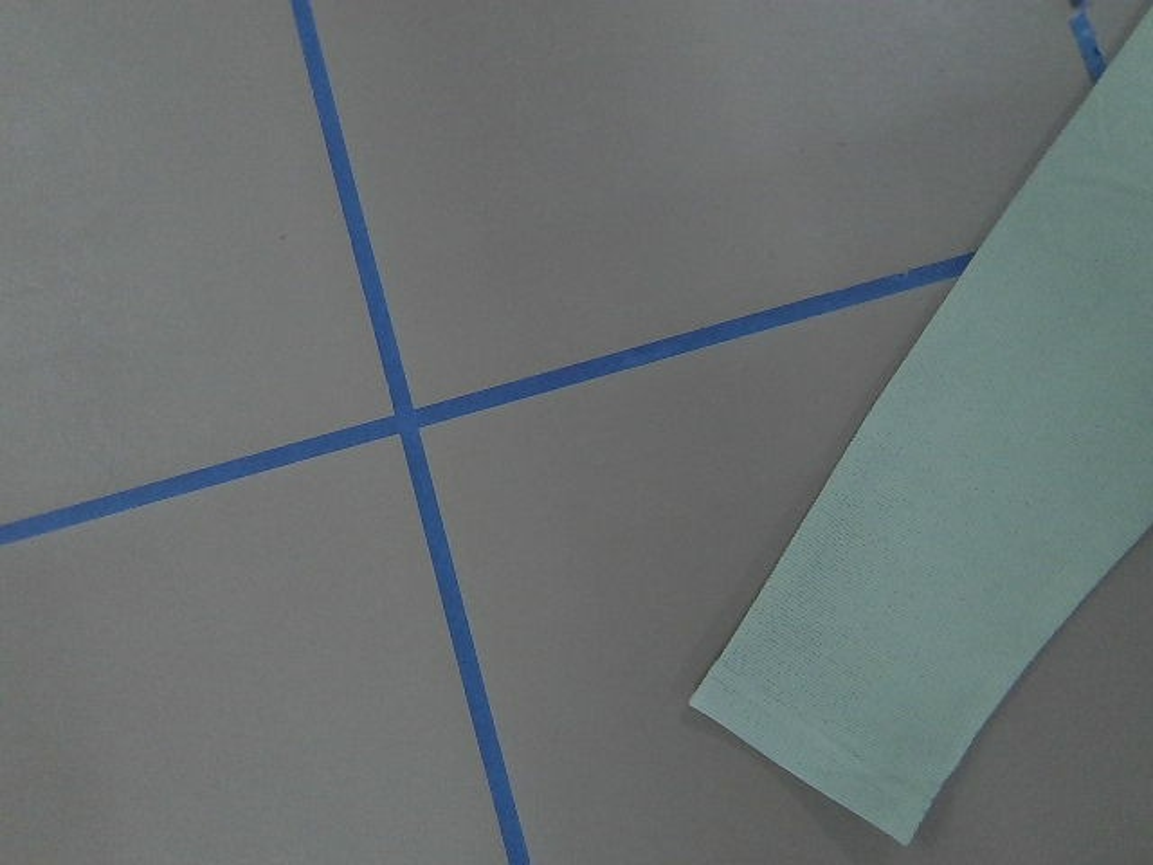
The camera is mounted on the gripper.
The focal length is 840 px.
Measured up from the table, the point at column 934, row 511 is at 0.0 in.
